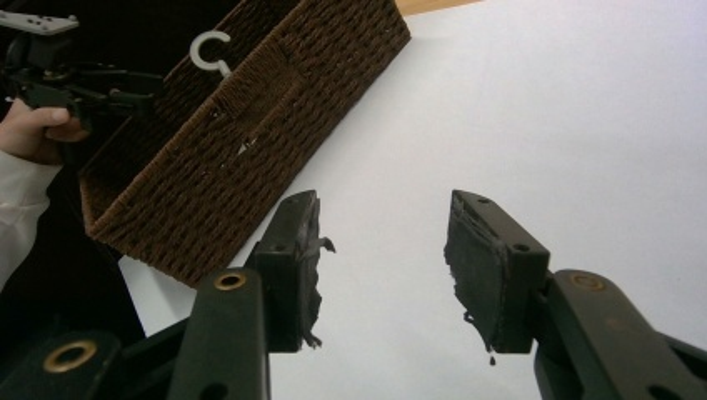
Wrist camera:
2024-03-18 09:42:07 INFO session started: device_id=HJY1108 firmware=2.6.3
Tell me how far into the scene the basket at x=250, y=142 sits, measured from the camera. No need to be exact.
35 cm
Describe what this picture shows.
An open pair of black gripper jaws is over a white surface, with a brown woven basket holding a white hook-shaped item and a person's hand on another black gripper at the left.
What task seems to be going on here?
Someone seems to be using hand-held grippers to handle a white hook-shaped item at a basket.
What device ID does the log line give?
HJY1108
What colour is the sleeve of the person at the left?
White
